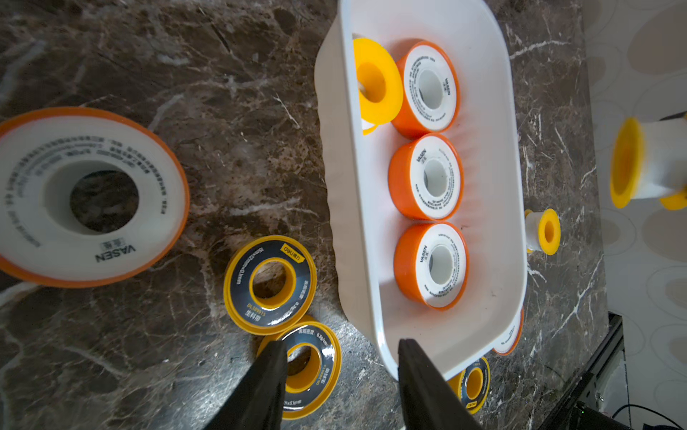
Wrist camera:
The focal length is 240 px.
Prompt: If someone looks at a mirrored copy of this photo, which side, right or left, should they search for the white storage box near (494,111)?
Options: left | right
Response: left

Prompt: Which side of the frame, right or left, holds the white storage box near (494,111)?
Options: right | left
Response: right

